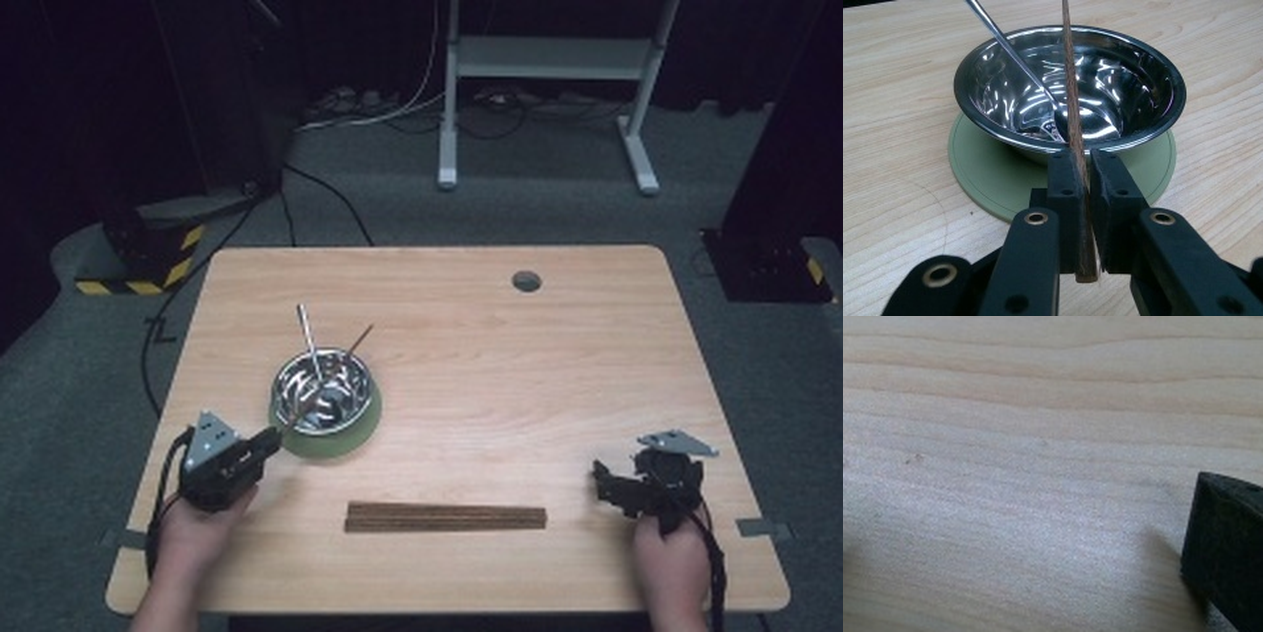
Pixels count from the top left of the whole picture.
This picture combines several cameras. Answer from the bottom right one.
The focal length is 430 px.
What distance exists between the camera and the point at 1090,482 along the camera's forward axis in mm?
125

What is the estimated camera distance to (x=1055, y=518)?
0.118 m

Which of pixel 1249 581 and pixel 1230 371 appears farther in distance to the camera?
pixel 1230 371

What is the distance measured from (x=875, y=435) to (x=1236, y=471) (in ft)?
0.346

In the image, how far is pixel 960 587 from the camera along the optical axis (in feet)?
0.343

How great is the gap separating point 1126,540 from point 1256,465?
48 mm

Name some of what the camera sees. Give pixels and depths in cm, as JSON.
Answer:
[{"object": "bare worktop", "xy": [1001, 370], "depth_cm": 13.7}]

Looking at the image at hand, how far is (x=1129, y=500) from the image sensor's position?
12.5cm

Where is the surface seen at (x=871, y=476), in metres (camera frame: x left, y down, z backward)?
(0.050, 0.001, -0.113)

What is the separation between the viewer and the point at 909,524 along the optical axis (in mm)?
109

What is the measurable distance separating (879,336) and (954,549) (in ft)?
0.254

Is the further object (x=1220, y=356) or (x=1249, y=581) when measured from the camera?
(x=1220, y=356)

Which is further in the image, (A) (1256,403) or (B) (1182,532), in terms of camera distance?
(A) (1256,403)

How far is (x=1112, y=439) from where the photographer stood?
13.3 centimetres

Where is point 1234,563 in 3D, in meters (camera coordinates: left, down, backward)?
(-0.033, 0.017, -0.087)

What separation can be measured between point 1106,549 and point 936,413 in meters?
0.062

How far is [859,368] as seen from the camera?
0.421ft

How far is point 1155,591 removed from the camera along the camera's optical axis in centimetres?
11.4
